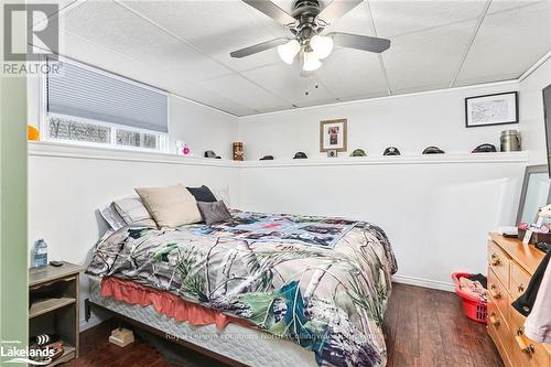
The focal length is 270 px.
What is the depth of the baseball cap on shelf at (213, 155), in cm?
388.3
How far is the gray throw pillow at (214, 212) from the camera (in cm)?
281.0
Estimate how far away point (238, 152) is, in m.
4.422
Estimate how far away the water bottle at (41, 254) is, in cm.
198.7
